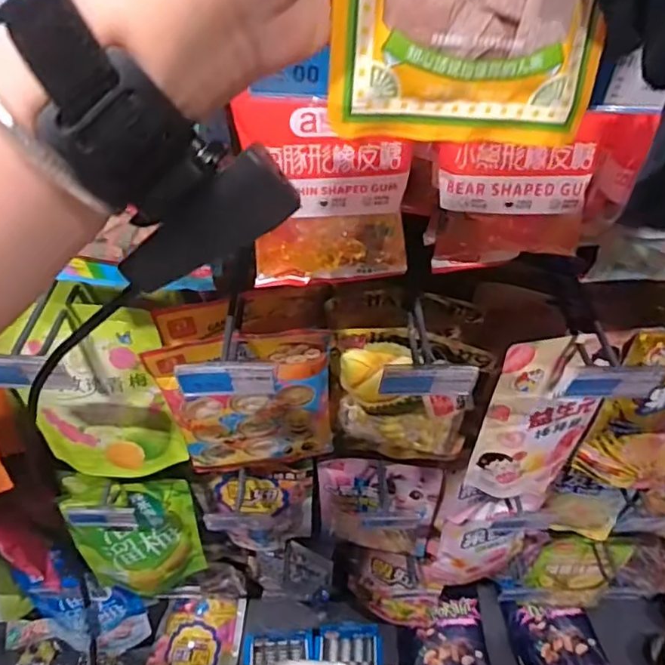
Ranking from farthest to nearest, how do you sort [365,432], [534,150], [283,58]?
[365,432] → [534,150] → [283,58]

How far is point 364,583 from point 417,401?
65.9 centimetres

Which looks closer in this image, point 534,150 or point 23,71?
point 23,71

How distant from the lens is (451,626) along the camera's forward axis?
4.045ft

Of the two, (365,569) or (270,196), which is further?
(365,569)

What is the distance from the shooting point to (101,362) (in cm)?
60.3

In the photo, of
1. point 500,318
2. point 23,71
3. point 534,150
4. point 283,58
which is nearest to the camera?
point 23,71

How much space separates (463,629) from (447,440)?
75.7cm

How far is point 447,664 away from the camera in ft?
3.859

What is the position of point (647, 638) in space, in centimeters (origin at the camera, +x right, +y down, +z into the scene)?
(70.5, 68.5, 126.6)

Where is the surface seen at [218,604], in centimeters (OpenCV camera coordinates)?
(-24.6, 58.9, 123.6)

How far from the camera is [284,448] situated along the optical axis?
700mm

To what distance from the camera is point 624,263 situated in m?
0.439

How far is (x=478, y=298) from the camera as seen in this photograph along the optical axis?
637 mm

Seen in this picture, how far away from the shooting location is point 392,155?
386mm

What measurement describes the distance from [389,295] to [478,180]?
22.3 cm

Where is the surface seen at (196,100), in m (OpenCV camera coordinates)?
(-0.044, -0.075, 0.185)

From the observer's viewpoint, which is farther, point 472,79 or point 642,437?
point 642,437

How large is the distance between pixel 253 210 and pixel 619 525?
0.937 metres

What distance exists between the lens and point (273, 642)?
47.61 inches

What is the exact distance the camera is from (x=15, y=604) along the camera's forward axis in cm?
112.3

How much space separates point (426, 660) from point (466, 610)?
0.456ft
